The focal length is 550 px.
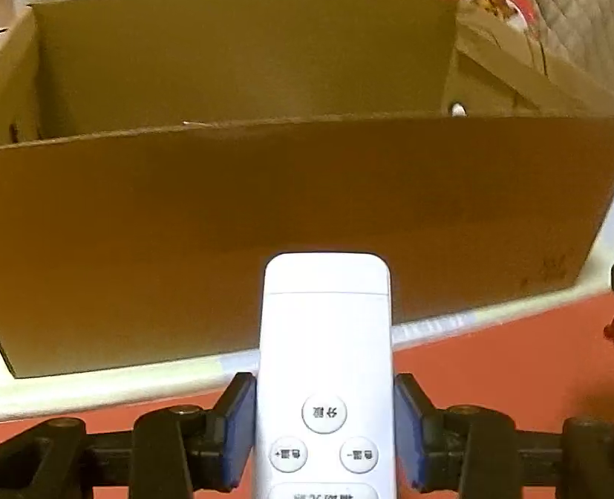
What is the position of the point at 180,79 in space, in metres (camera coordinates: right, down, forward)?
(-0.093, -0.125, 0.387)

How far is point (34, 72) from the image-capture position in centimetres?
31.4

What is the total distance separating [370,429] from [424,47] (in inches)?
14.23

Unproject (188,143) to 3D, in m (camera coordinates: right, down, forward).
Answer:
(-0.042, -0.038, 0.192)

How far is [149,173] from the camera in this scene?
196mm

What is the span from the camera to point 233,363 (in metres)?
0.272

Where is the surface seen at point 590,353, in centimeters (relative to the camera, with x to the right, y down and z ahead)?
(16.8, 6.2, 29.5)

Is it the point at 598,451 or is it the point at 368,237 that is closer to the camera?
the point at 598,451

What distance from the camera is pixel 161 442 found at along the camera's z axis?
9.0cm

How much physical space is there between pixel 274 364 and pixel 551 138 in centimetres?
17.4

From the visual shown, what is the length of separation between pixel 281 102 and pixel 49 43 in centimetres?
18.3

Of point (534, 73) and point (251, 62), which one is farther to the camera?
point (251, 62)

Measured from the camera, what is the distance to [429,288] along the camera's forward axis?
28.7cm

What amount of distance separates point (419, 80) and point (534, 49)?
0.414 ft

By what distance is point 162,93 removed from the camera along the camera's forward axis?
39.0 cm

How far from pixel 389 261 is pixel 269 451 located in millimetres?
144

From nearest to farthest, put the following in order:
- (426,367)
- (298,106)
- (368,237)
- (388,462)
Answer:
(388,462) → (368,237) → (426,367) → (298,106)

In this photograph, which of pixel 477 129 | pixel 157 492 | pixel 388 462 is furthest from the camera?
pixel 477 129

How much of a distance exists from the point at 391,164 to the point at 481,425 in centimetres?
14.4

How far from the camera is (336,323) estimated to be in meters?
0.157

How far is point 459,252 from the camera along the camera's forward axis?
0.901 ft

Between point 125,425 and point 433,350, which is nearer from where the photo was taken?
point 125,425

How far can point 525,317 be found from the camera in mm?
316
